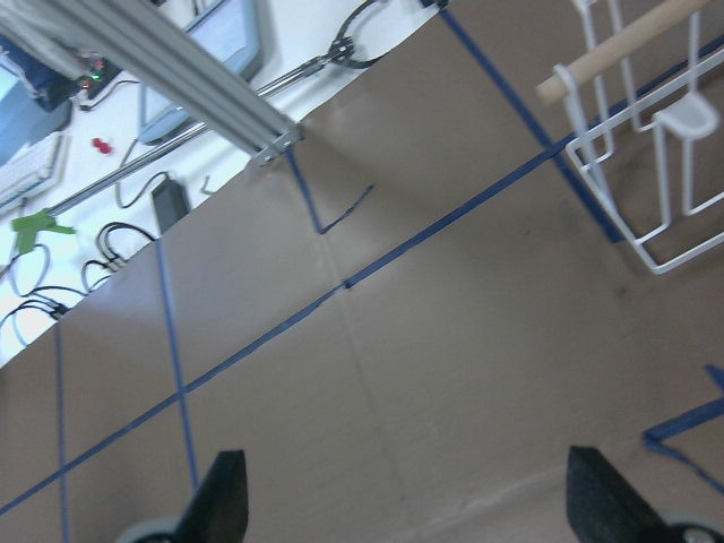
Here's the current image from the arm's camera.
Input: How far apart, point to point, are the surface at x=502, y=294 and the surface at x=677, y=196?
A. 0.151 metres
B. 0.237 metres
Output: A. 0.151 metres
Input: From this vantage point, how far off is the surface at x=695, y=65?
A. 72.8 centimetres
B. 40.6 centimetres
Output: B. 40.6 centimetres
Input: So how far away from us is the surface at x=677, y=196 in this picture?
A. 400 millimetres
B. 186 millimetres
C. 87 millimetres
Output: A. 400 millimetres
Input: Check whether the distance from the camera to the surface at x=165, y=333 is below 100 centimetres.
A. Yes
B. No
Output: A. Yes
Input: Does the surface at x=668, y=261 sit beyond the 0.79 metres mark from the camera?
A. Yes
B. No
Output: B. No
